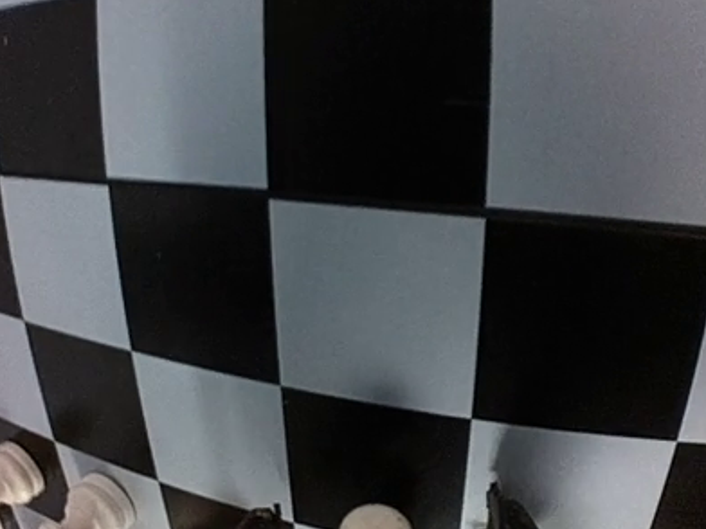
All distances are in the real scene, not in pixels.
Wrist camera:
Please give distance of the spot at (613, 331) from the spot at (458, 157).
approximately 0.032 meters
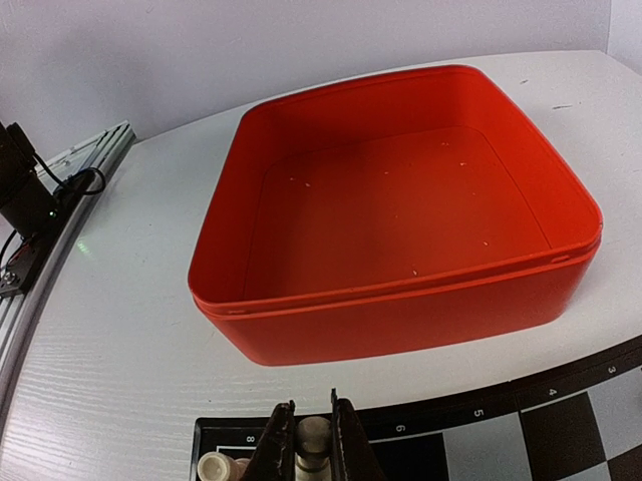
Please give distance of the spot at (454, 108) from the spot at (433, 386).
approximately 0.215 meters
